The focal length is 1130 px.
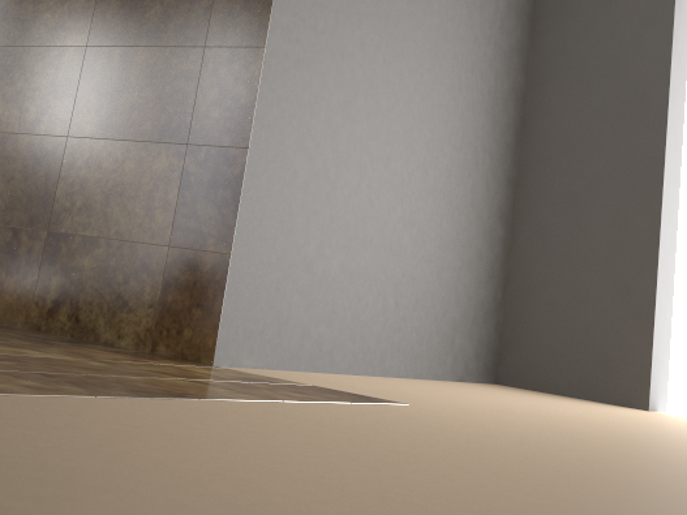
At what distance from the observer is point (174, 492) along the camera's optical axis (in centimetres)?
141

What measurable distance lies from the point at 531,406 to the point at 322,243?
96cm

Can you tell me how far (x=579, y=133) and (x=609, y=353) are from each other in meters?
1.06

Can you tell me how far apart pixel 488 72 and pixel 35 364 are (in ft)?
10.6

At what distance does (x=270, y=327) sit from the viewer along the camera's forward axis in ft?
13.4

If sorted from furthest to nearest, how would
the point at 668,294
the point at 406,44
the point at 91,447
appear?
1. the point at 668,294
2. the point at 406,44
3. the point at 91,447

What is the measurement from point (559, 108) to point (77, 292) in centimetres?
276

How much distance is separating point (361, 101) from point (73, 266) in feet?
4.14

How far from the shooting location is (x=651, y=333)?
546 cm

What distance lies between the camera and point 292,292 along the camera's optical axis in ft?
13.7

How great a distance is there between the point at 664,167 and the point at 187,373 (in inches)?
120

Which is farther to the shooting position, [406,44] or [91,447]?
[406,44]

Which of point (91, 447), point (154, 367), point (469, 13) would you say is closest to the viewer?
point (91, 447)

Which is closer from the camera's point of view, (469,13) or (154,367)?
(154,367)

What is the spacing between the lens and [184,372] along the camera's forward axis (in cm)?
334

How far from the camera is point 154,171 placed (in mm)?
4058

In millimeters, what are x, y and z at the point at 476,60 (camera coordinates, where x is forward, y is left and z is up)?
(5343, -640, 928)

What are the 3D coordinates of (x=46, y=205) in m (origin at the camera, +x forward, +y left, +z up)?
(4.31, 1.12, 0.20)

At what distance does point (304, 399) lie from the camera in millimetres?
3029

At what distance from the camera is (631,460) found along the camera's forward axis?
109 inches

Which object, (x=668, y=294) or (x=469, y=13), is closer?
(x=469, y=13)

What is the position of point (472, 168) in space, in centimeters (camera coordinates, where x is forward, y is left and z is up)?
(540, -61, 42)

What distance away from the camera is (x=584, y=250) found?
18.6 ft
